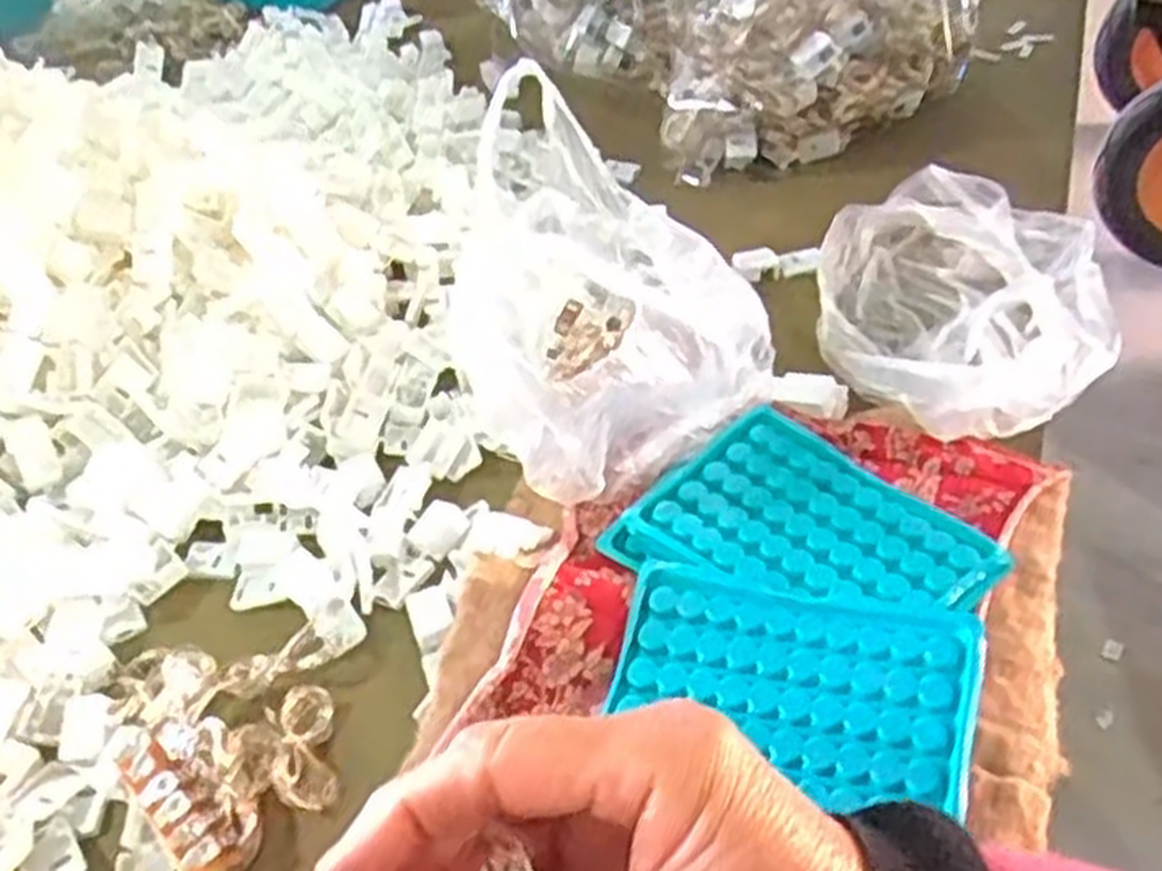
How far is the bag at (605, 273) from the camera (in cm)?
49.3
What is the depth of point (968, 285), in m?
0.524
